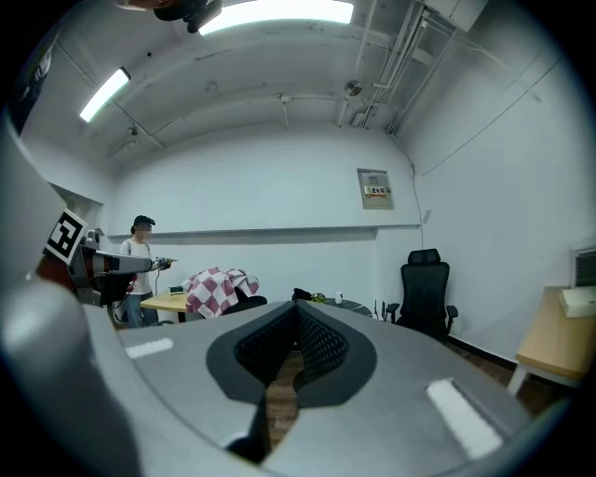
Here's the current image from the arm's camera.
Looking through the camera, pixel x=207, y=159 is about 1.61 meters away.
The estimated depth of pixel x=325, y=202 from the camera is 1.51 meters.
The actual distance between pixel x=325, y=202 and pixel x=207, y=159 is close to 1.70 meters.
From where the picture was taken, pixel x=268, y=209 is about 1.49 meters away.
Measured from the camera, pixel x=392, y=255 is 1.48 meters away.
